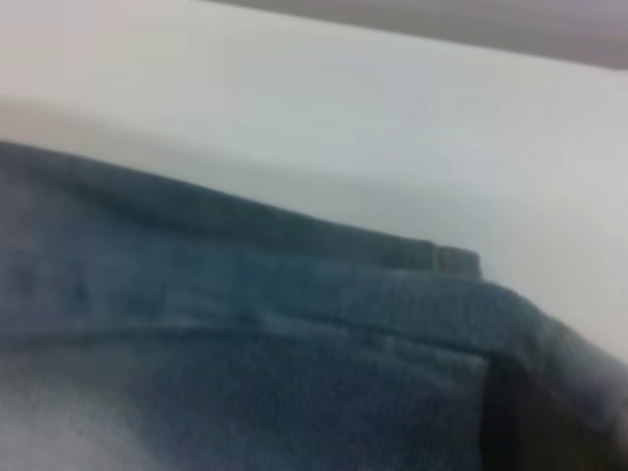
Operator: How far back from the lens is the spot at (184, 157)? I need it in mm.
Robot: roughly 299 mm
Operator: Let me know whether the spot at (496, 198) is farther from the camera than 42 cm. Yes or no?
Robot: no
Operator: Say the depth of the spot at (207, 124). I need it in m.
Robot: roughly 0.305 m
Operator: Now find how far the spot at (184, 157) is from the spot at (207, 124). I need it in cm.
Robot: roughly 2.2 cm
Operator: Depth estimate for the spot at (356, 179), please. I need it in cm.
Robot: roughly 27.9 cm
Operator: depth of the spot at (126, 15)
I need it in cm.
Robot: roughly 33.8 cm
